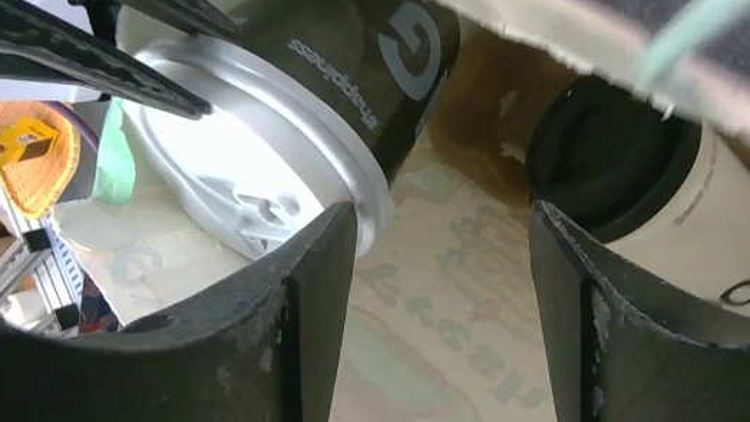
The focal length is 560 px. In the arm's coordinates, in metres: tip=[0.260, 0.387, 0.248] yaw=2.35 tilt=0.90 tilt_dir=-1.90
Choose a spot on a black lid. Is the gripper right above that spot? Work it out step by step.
Black lid: at (605, 158)
Spot straight below the gripper: (564, 166)
Error right in the image ≈ 0.019 m
Error up in the image ≈ 0.005 m
Image right, in the arm's axes = (cos(yaw), sin(yaw)) = (cos(2.35), sin(2.35)) = (-0.703, 0.711)
Image up, in the arm's axes = (-sin(yaw), cos(yaw)) = (-0.711, -0.703)
Move = error right × image right + error up × image up = 0.019 × (-0.703, 0.711) + 0.005 × (-0.711, -0.703) = (-0.017, 0.010) m
Target = tip + move = (0.260, 0.387) + (-0.017, 0.010) = (0.243, 0.397) m
Distance to move = √((-0.017)² + 0.010²) = 0.01972 m
Lined up (within 0.02 m)? 0.01972 < 0.02, so yes
